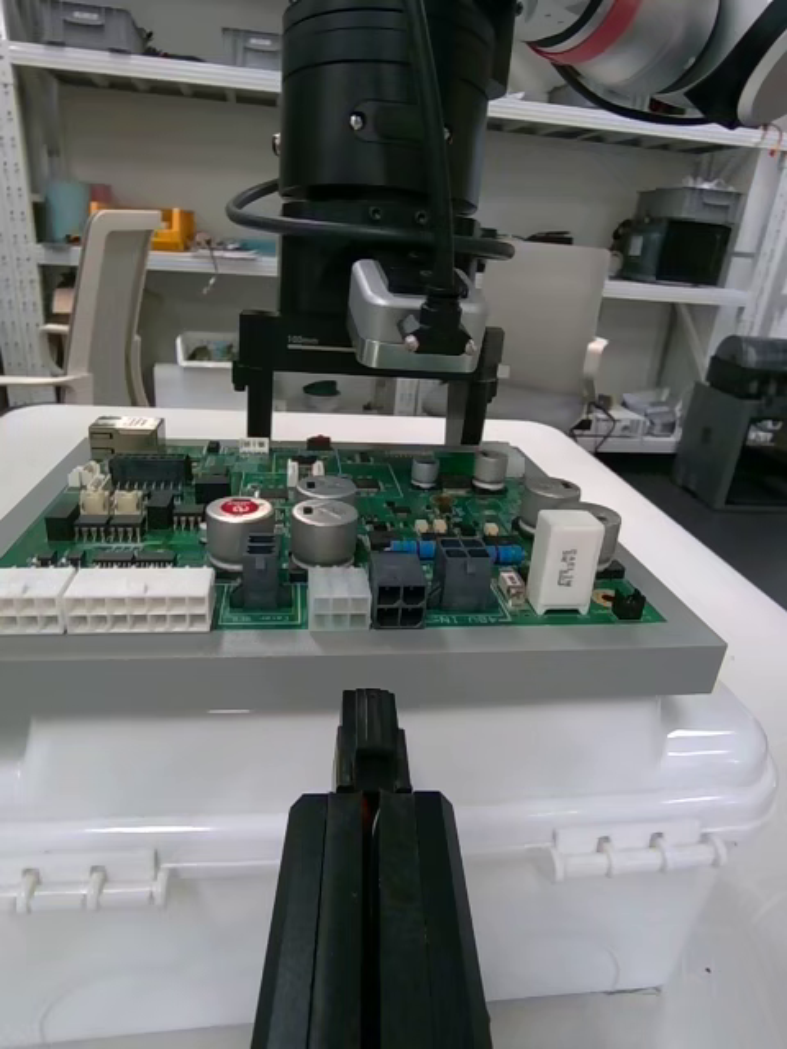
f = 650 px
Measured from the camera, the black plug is 0.118 m away.
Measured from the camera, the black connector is 0.154 m away.
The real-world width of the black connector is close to 0.013 m.
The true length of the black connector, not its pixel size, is 0.019 m.
